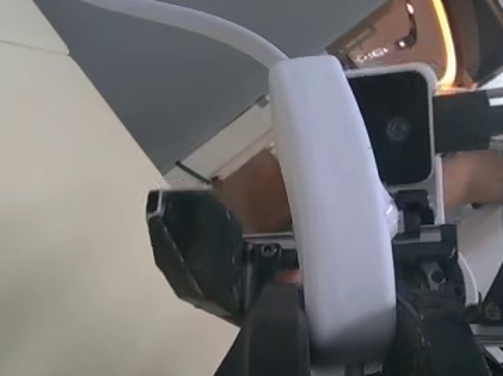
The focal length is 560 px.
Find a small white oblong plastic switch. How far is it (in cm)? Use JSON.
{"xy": [339, 204], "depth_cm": 8.7}
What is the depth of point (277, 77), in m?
0.10
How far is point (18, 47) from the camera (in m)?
0.50
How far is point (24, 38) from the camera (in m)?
0.52
